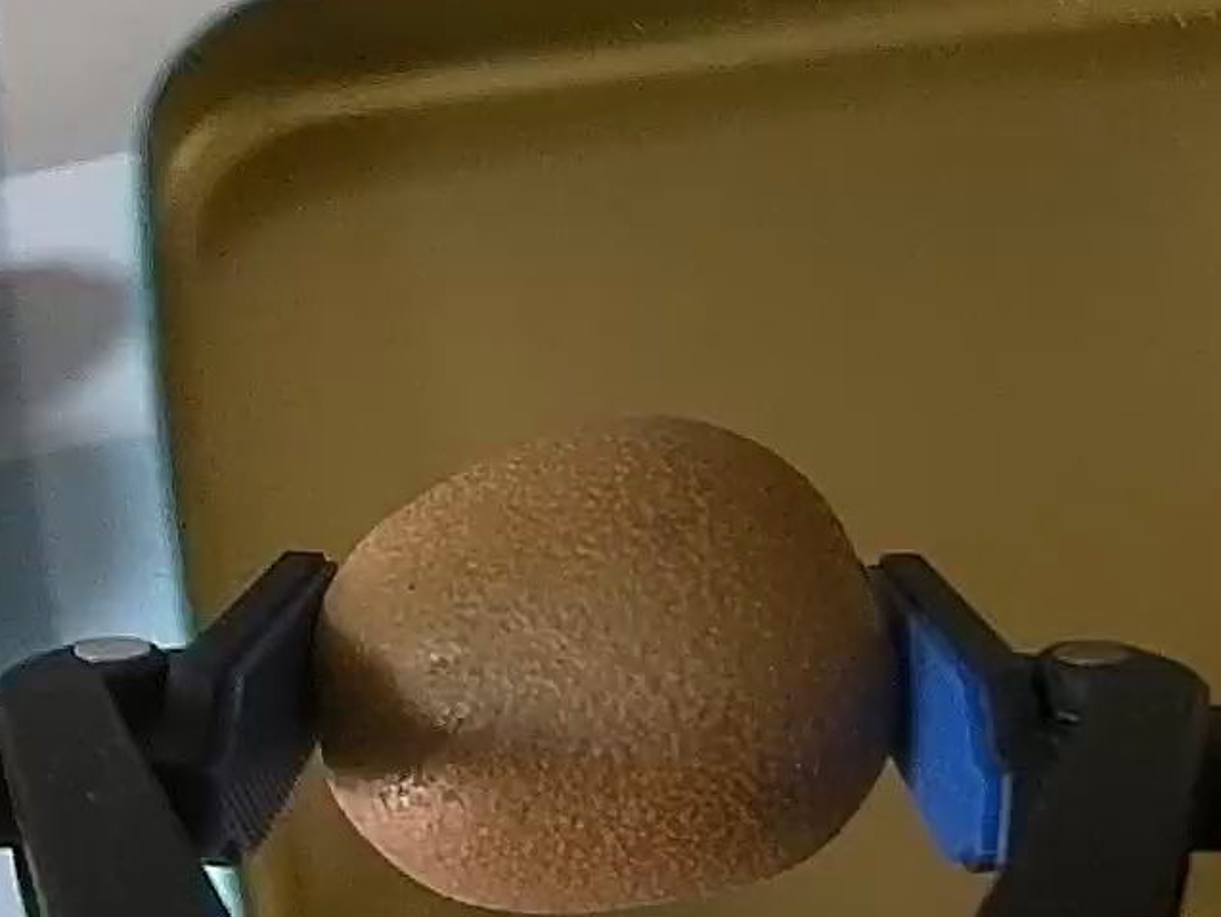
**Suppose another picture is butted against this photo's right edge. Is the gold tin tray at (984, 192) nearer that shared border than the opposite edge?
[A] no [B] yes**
B

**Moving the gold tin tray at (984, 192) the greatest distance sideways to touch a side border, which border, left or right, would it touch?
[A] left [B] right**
A

